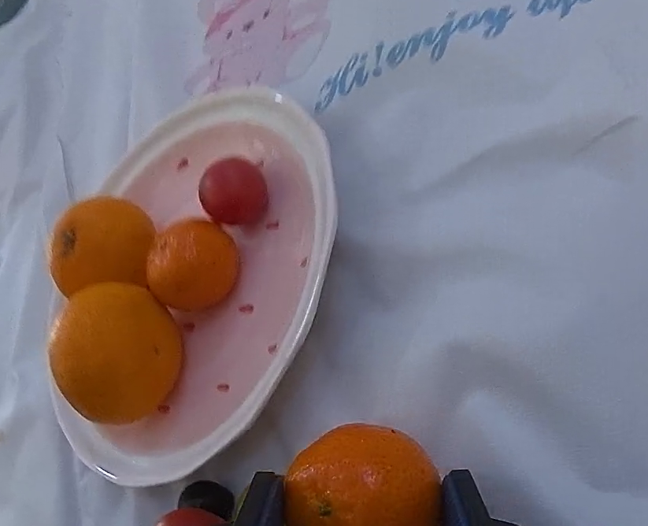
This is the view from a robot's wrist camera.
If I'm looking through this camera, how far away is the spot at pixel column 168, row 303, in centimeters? 21cm
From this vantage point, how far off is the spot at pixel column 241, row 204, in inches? 8in
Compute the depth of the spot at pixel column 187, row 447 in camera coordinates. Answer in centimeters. 18cm
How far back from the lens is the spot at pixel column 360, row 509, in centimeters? 10cm
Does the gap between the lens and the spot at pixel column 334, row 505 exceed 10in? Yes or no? no
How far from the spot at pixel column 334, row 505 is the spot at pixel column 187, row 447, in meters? 0.09m
